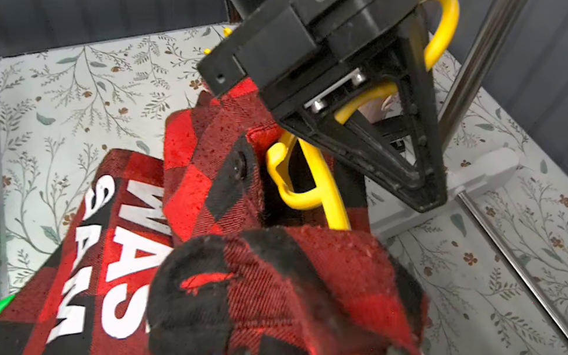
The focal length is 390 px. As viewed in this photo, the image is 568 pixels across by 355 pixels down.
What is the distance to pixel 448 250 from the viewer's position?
0.46 meters

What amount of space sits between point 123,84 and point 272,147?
473mm

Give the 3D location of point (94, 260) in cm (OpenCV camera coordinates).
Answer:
(-11.8, 4.8, 26.9)

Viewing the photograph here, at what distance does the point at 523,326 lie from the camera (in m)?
0.42

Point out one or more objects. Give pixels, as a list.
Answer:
- yellow hanger [320, 173]

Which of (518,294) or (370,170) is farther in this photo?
(518,294)

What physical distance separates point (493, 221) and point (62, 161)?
54.5 centimetres

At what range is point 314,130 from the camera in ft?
0.54

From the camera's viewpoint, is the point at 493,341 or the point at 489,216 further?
the point at 489,216

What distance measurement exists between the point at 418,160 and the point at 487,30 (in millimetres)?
175

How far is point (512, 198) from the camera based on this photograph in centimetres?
51.3

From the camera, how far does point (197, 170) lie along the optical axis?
0.682 feet

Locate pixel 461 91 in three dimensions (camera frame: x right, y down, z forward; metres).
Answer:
(0.151, -0.069, 0.314)

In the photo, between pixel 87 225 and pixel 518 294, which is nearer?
pixel 87 225

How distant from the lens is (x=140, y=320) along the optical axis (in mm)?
252

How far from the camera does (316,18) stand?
0.379ft

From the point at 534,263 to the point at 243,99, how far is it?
0.44 metres

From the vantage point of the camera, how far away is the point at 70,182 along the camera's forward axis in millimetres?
493
